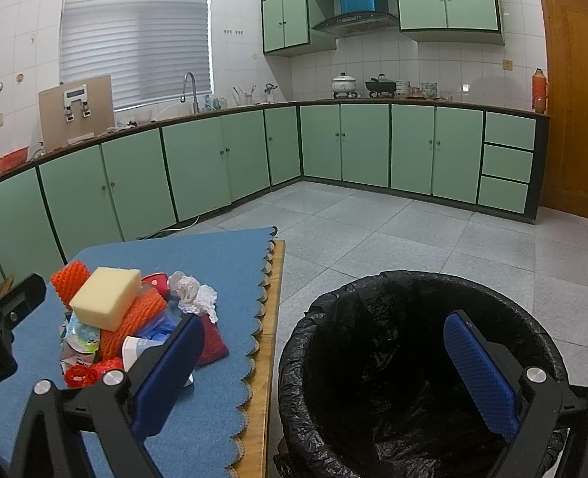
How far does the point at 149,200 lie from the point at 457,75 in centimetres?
263.1

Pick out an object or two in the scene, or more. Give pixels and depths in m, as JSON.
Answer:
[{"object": "bin", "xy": [416, 382], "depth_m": 0.434}]

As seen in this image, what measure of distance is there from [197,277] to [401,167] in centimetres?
205.1

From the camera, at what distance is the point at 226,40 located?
239.5 centimetres

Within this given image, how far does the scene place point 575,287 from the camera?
0.96 meters

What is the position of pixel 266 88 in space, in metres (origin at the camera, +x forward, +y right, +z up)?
(2.877, -0.328, 1.593)

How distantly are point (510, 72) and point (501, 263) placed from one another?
66.06 inches

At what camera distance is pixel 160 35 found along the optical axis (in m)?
1.91

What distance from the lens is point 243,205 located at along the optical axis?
243.9 centimetres

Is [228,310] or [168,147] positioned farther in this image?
[168,147]

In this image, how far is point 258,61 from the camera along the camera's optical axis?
275.6cm

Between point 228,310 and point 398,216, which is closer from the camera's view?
point 228,310

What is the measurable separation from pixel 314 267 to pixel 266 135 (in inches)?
57.08

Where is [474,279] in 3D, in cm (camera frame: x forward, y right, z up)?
(120.5, 84.6, -19.8)

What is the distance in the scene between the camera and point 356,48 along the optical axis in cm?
248.9

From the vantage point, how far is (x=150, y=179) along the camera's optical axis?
70.34 inches

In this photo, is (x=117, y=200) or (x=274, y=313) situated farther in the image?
(x=117, y=200)

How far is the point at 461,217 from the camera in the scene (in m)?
1.82
